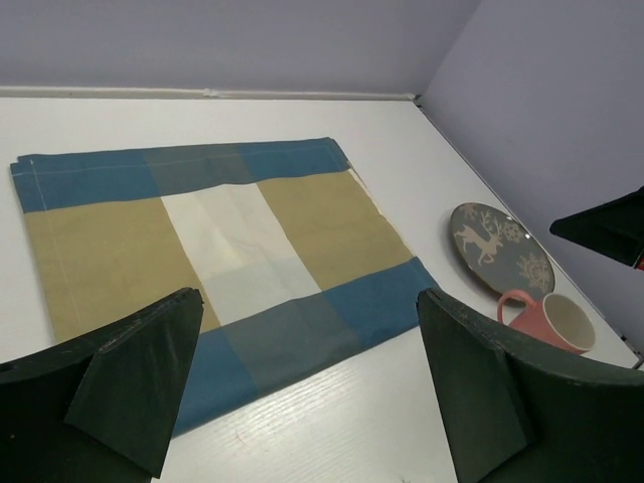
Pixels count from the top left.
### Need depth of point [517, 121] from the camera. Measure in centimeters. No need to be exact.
Around 81 cm.

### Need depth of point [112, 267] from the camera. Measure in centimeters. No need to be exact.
Around 42 cm.

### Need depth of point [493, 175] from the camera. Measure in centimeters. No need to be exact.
Around 88 cm.

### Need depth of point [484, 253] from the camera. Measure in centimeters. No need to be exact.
Around 67 cm.

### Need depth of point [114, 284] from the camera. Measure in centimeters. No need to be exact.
Around 41 cm.

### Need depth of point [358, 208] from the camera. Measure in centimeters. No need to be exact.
Around 63 cm.

